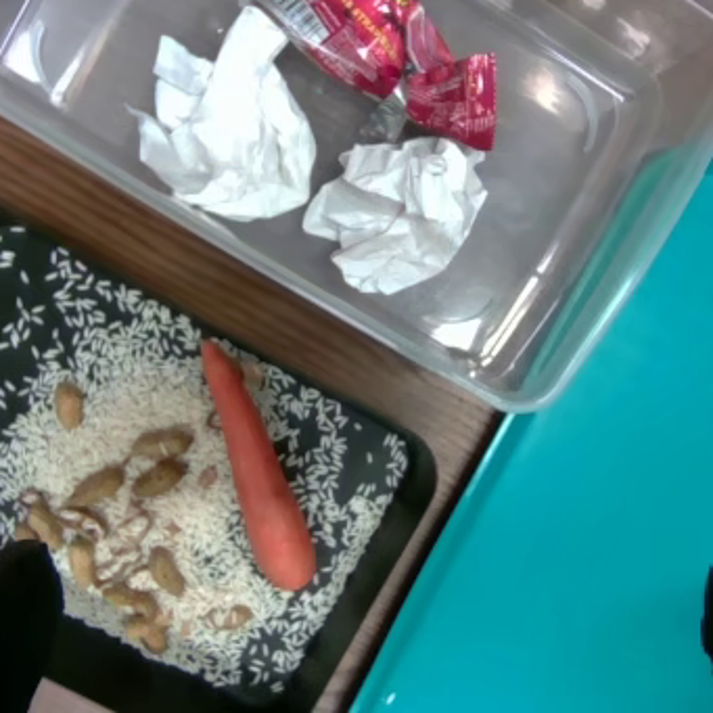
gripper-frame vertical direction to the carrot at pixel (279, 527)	down
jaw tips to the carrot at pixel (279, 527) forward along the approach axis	7.2 in
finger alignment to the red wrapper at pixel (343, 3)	left by 0.8 in, up by 2.9 in
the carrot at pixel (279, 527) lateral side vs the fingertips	left
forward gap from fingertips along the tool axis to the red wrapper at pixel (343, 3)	11.1 in
